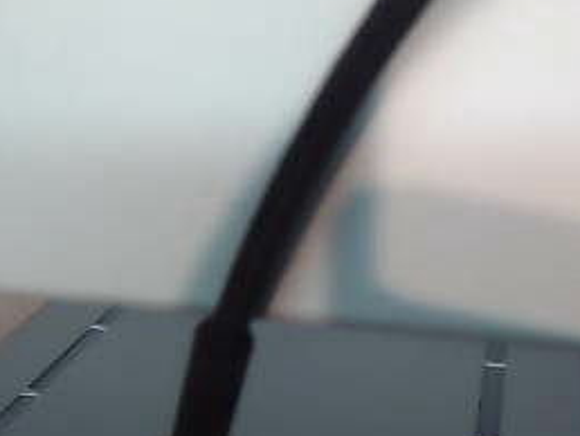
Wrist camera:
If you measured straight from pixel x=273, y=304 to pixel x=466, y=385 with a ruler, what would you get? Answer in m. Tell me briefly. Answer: They're about 0.393 m apart.
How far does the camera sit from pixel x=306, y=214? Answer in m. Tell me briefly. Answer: Depth: 0.089 m.
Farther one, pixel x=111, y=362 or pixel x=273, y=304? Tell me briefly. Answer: That's pixel x=111, y=362.
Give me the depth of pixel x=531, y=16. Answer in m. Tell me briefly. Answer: Estimated at 0.076 m.
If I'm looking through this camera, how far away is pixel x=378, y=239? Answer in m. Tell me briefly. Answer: Maybe 0.089 m.
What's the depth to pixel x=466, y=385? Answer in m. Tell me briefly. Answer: It's about 0.473 m away.
